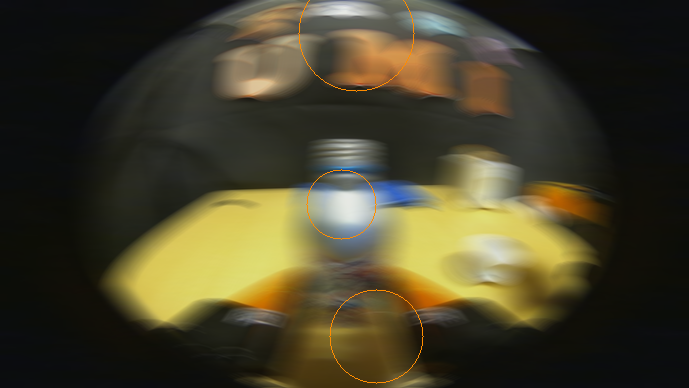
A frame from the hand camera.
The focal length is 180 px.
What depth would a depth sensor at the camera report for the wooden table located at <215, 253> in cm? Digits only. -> 23.5
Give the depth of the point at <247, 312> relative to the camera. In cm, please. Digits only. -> 6.1
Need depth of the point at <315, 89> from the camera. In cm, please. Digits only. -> 43.1
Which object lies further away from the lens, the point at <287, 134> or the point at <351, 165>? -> point at <287, 134>
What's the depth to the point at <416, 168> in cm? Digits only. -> 59.2
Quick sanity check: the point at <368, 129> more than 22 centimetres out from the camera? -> Yes.
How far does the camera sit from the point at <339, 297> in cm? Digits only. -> 10.0
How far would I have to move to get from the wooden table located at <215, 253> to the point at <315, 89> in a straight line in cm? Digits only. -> 55.3
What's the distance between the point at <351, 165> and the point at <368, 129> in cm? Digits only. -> 48.9
